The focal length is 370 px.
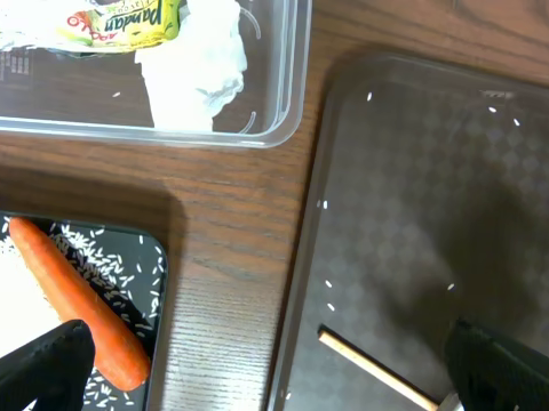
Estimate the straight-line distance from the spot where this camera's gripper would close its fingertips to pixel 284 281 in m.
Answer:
0.189

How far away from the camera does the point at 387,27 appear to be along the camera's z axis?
0.937 ft

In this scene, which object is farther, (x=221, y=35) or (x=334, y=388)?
(x=334, y=388)

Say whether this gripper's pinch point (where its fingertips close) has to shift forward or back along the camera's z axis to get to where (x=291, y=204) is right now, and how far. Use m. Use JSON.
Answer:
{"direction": "forward", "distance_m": 0.186}

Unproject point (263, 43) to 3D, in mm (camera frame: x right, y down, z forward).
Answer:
(-8, -119, 274)

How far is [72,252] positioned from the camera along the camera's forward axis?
0.857 ft

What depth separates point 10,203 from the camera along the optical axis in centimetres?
25.9

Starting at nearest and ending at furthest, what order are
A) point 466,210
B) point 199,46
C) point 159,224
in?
1. point 199,46
2. point 159,224
3. point 466,210

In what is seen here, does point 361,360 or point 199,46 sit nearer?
point 199,46

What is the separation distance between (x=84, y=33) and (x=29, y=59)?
0.063 metres

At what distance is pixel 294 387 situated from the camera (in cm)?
28.2

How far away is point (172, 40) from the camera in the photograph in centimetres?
24.0

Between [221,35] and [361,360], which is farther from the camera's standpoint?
[361,360]

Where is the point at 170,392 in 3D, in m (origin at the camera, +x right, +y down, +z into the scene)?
(-0.078, 0.140, 0.276)

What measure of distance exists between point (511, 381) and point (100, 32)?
0.868ft

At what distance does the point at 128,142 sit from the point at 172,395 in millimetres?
191

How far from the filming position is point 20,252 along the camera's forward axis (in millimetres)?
245

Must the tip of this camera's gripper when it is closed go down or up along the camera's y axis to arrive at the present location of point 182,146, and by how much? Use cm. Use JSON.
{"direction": "up", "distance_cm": 7.7}

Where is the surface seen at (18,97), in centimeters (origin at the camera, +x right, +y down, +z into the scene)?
(-18.0, -7.6, 25.6)

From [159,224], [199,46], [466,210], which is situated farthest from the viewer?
[466,210]

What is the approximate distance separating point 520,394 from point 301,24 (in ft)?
0.890

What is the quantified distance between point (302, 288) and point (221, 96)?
151 millimetres

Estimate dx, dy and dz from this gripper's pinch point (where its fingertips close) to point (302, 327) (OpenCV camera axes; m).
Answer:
(0.023, 0.058, 0.186)

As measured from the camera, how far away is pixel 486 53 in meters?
0.295

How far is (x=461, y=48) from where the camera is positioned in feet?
0.960

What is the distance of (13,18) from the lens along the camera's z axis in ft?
0.727

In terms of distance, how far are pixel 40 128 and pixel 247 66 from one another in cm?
15.4
